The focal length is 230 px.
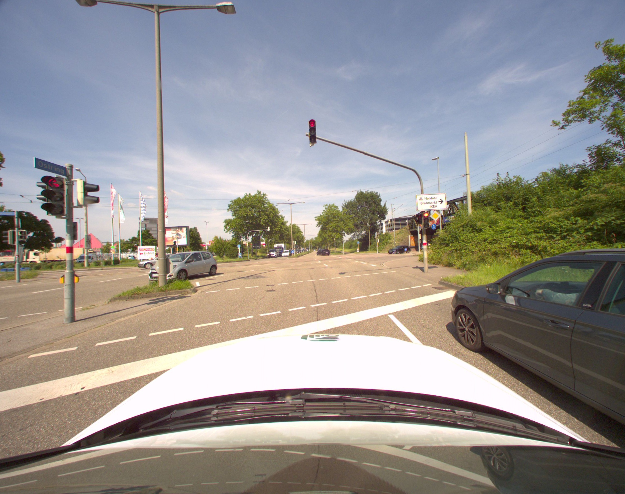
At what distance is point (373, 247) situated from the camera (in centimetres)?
6026

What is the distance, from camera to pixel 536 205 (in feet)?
48.2

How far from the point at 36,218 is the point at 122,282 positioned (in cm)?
4308

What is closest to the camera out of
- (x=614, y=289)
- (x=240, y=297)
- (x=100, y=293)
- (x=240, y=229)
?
(x=614, y=289)

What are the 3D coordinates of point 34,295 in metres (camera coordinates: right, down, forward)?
(-11.55, 2.00, 9.55)

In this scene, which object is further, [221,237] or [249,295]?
[221,237]

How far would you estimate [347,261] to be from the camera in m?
23.7

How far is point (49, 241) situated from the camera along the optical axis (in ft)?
124

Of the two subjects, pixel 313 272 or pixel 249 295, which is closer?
pixel 249 295

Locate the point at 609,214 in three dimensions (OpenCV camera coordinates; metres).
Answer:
(9.82, -1.02, 7.85)

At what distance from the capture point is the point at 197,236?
53729 mm

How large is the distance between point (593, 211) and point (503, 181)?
12.5m

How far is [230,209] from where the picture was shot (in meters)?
46.1

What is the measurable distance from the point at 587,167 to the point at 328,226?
46262mm

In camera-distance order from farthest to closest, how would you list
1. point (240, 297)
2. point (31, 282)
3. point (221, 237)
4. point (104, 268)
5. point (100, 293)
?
1. point (221, 237)
2. point (104, 268)
3. point (31, 282)
4. point (100, 293)
5. point (240, 297)

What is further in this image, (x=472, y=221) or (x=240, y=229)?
(x=240, y=229)

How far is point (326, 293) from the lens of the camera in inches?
295

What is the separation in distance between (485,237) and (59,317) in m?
17.0

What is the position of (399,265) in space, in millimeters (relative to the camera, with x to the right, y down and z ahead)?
(5901, 1430, 16613)

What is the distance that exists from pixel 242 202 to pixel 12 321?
134ft

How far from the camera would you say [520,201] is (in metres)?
17.3

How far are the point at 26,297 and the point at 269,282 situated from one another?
9.40 meters

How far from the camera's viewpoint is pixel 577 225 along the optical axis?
9258mm
